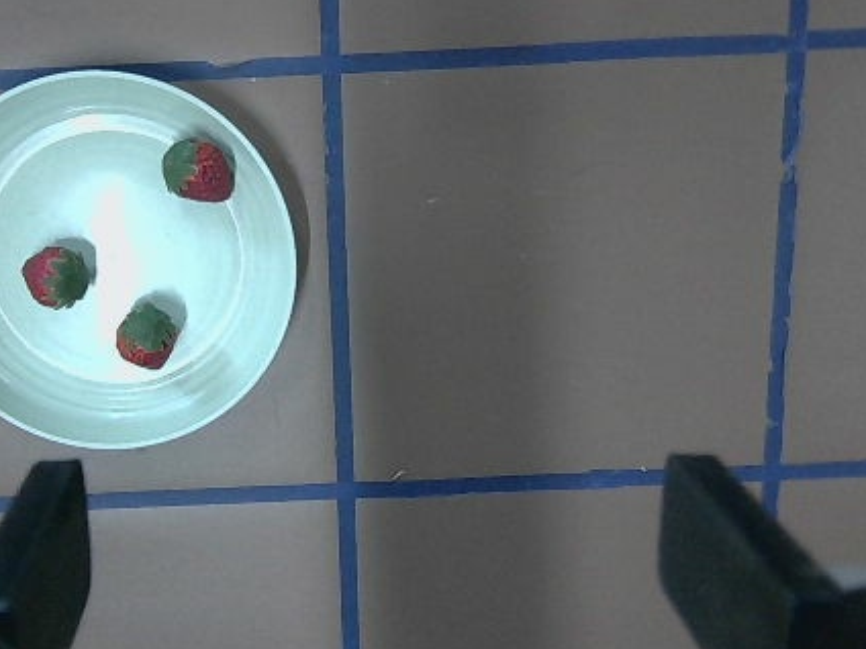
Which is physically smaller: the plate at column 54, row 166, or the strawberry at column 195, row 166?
the strawberry
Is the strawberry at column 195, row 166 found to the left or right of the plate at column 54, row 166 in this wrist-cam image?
right
